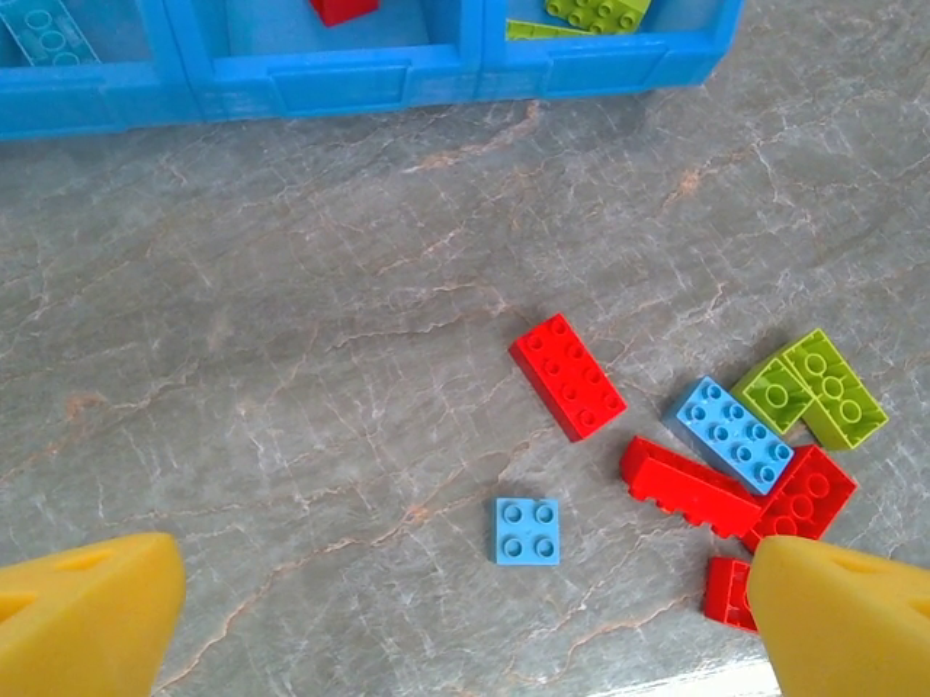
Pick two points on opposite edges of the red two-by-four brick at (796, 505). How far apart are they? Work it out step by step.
Real span ≈ 3.5 cm
Endpoints: (772, 490), (828, 525)
Span in pixels = √((828 − 772)² + (525 − 490)²) = 66 px
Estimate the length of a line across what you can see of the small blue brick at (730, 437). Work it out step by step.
Real span ≈ 6.5 cm
Endpoints: (682, 396), (778, 479)
Span in pixels = √((778 − 682)² + (479 − 396)²) = 127 px
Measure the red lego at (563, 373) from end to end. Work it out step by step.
Real span ≈ 6.2 cm
Endpoints: (533, 330), (601, 426)
Span in pixels = √((601 − 533)² + (426 − 330)²) = 118 px
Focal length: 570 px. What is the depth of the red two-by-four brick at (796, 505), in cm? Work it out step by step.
Depth = focal length × real span ÷ span in pixels = 570 × 3.5 ÷ 66 = 30.2 cm
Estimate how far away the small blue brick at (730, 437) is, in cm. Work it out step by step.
Depth = focal length × real span ÷ span in pixels = 570 × 6.5 ÷ 127 = 29.2 cm
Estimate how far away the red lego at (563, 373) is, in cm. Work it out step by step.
Depth = focal length × real span ÷ span in pixels = 570 × 6.2 ÷ 118 = 29.9 cm
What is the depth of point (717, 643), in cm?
29.8
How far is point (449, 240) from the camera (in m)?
0.341
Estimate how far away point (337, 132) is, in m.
0.350
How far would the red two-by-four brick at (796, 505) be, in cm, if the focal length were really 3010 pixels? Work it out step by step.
Depth = focal length × real span ÷ span in pixels = 3010 × 3.5 ÷ 66 = 159.6 cm
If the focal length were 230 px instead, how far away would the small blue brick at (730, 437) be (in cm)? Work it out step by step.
Depth = focal length × real span ÷ span in pixels = 230 × 6.5 ÷ 127 = 11.8 cm
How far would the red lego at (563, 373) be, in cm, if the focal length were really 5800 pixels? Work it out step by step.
Depth = focal length × real span ÷ span in pixels = 5800 × 6.2 ÷ 118 = 304.7 cm
